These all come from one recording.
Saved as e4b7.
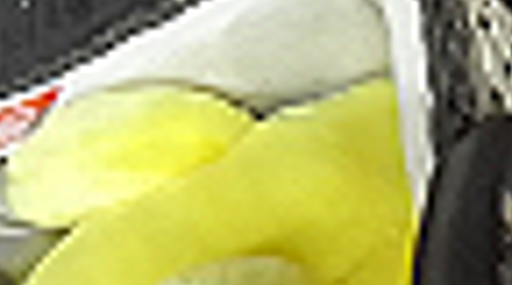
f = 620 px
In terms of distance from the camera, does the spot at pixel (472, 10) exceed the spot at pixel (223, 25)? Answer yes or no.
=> No
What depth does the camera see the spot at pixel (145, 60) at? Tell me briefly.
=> 30.9 cm, roughly.
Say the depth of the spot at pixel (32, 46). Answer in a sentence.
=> I'd estimate 70.5 cm.
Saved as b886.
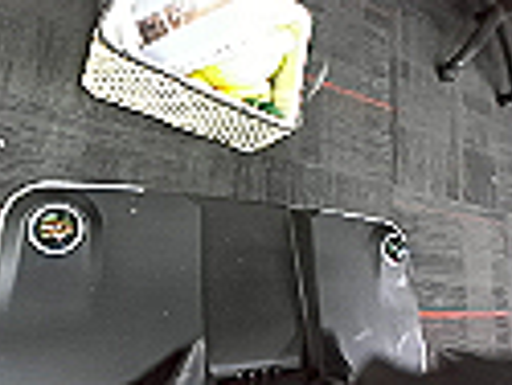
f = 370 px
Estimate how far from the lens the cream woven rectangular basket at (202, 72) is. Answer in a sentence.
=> It's 70.0 cm away.
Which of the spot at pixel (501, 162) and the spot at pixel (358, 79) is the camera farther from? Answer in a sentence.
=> The spot at pixel (501, 162) is more distant.
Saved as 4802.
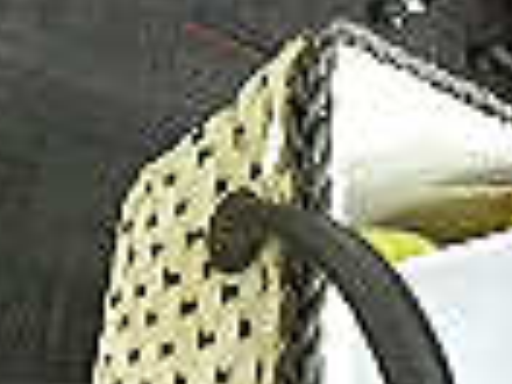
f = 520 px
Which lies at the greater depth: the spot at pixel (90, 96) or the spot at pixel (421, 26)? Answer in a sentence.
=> The spot at pixel (421, 26), it's more distant.
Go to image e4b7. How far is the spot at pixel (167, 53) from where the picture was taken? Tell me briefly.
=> Approximately 30.1 cm.
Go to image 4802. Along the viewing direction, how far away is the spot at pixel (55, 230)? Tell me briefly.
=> 72.8 cm from the camera.
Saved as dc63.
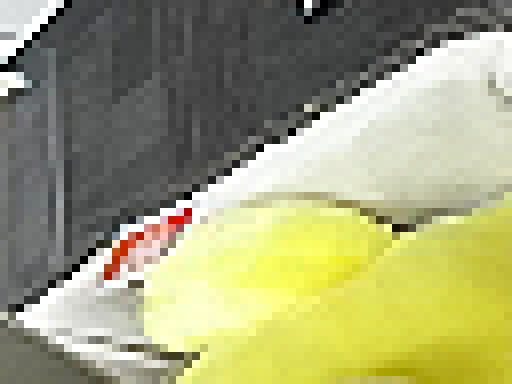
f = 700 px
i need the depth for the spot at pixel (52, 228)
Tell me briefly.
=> Around 198.4 cm.
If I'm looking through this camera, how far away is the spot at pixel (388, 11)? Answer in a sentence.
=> I'd estimate 112.5 cm.
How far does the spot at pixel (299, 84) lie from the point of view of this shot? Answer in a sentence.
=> That's 128.0 cm.
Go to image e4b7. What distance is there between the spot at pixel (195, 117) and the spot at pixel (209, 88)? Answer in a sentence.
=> My estimate is 1.8 cm.
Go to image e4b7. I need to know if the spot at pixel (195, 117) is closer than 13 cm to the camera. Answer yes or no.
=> No
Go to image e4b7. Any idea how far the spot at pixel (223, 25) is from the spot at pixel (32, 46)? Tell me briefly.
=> Straight line: 48.9 cm.
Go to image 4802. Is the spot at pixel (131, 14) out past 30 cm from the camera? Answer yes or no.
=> Yes
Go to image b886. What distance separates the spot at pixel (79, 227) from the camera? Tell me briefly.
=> About 40.5 cm.
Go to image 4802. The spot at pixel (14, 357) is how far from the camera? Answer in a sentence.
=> It's 68.0 cm away.
